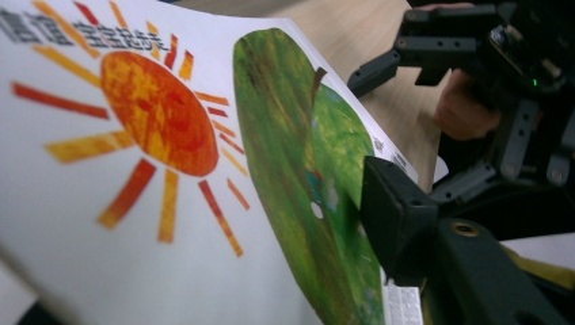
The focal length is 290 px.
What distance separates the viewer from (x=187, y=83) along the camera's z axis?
0.083m

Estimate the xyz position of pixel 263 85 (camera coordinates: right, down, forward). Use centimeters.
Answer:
(-0.8, -2.7, 10.6)

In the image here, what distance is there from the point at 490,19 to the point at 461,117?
0.067 meters

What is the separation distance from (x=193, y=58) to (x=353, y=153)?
9.2 centimetres

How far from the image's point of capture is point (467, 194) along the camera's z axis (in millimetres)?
158

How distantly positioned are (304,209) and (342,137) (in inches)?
2.67

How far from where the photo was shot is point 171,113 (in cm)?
7.5

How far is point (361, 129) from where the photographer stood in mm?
169

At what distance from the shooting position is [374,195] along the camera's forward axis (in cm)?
8.6

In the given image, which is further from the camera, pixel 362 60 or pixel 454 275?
pixel 362 60

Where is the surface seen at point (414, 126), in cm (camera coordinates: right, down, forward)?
(11.3, -3.1, 25.8)

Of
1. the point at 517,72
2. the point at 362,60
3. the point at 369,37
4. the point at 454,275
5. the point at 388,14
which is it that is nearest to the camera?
the point at 454,275

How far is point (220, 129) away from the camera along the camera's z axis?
3.32 inches

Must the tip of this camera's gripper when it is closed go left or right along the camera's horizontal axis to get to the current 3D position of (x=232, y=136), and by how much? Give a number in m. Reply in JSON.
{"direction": "left", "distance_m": 0.026}

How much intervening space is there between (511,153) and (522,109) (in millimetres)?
27

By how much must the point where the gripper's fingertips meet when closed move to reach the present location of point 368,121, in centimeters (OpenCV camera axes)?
(4.0, -3.2, 6.9)

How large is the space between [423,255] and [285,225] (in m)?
0.037

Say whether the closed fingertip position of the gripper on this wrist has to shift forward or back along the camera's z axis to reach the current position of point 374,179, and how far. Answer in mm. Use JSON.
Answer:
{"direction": "back", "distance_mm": 25}

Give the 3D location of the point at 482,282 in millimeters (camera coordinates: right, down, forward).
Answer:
(33, 20, 49)

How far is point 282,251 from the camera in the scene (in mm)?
81

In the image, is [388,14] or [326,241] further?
[388,14]

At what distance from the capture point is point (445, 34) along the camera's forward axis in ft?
0.620

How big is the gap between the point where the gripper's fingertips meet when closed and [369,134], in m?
0.075

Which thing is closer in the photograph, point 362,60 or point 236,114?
point 236,114

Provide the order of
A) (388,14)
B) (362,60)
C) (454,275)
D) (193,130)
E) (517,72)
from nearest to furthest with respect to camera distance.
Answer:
(454,275), (193,130), (517,72), (362,60), (388,14)

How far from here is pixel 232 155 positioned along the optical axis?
0.275 feet

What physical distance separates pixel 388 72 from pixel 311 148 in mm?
110
